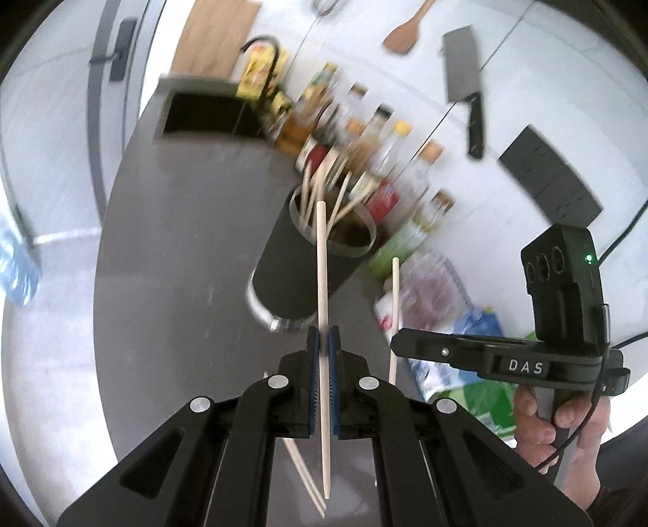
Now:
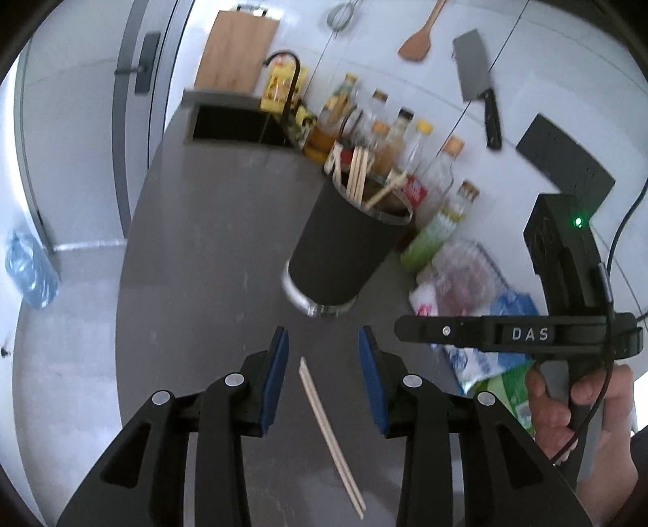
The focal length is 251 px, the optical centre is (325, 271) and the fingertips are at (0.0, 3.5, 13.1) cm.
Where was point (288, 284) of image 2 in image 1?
[250, 297]
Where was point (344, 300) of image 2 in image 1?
[308, 313]
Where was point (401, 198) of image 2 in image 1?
[364, 217]
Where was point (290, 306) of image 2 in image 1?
[253, 320]
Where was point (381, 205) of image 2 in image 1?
[344, 222]
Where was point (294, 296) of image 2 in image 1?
[256, 310]
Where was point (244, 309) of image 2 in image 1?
[210, 323]
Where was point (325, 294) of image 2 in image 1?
[288, 308]
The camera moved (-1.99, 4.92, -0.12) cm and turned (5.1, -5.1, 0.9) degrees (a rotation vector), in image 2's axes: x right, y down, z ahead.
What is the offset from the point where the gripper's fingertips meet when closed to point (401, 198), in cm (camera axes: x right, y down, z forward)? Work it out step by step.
In image 1: (364, 217)
Lens distortion: too large to triangulate
Depth by eye ≈ 28.4 cm
Right of the camera ≈ 9.2 cm
Down from the camera ≈ -8.8 cm
Offset = (right, down, depth) - fingertips = (9.2, -8.8, 28.4) - (0.0, 3.5, 13.1) = (9.2, -12.3, 15.3) cm
Would the fingertips close on that exact spot? no
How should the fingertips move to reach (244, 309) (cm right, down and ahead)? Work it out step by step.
In image 1: (210, 323)
Lens distortion: too large to triangulate
Depth by eye ≈ 29.4 cm
Right of the camera ≈ -9.9 cm
Down from the camera ≈ 4.6 cm
Offset = (right, down, depth) - fingertips = (-9.9, 4.6, 29.4) - (0.0, 3.5, 13.1) = (-9.9, 1.1, 16.3) cm
Would the fingertips close on that exact spot? no
